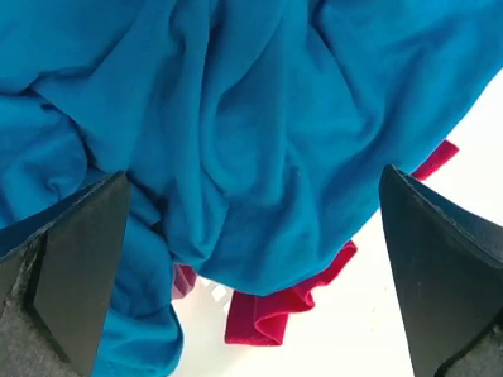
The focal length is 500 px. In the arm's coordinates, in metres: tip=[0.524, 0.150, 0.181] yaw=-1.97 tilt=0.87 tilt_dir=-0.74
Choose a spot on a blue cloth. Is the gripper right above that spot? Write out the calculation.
Blue cloth: pixel (248, 13)
Spot straight below the gripper: (213, 164)
Gap right in the picture: about 0.006 m
Gap up in the picture: about 0.053 m
Picture right, in the arm's axes = (cos(yaw), sin(yaw)) = (cos(-1.97), sin(-1.97)) = (-0.389, -0.921)
Picture up, in the arm's axes = (-sin(yaw), cos(yaw)) = (0.921, -0.389)
Move = gap right * picture right + gap up * picture up = 0.006 * (-0.389, -0.921) + 0.053 * (0.921, -0.389) = (0.046, -0.026) m
New position = tip + move = (0.524, 0.150) + (0.046, -0.026) = (0.570, 0.124) m
Length of the move = sqrt(0.046^2 + (-0.026)^2) = 0.053 m
Lined up (within 0.02 m)? 0.053 >= 0.02, so no
